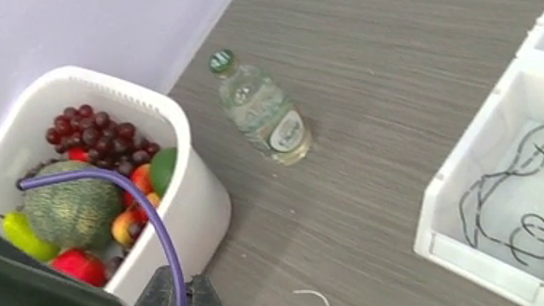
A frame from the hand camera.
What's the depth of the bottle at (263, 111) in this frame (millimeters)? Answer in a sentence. From the lens, the bottle at (263, 111) is about 581 mm away.
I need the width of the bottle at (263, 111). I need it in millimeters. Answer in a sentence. Width-wise, the bottle at (263, 111) comes in at 58 mm.
